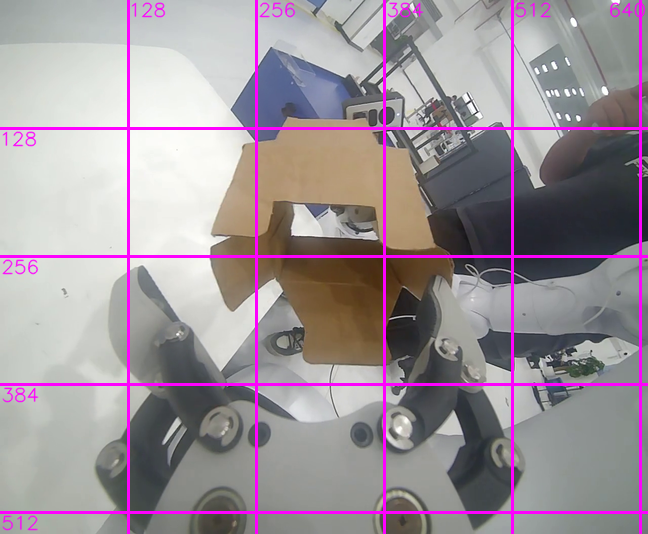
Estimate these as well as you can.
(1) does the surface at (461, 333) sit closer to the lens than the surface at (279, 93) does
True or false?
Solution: True
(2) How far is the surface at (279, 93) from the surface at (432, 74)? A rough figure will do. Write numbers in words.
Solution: Fifty-one inches
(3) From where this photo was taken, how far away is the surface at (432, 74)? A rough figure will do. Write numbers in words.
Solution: Fifty-four inches
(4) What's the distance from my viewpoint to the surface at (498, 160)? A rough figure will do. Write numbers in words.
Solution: One hundred thirty-five inches
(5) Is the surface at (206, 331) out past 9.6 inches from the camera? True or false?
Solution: True
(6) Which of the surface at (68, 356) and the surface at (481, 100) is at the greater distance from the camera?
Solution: The surface at (481, 100)
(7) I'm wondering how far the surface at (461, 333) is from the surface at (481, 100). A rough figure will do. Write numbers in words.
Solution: Three hundred seventeen inches
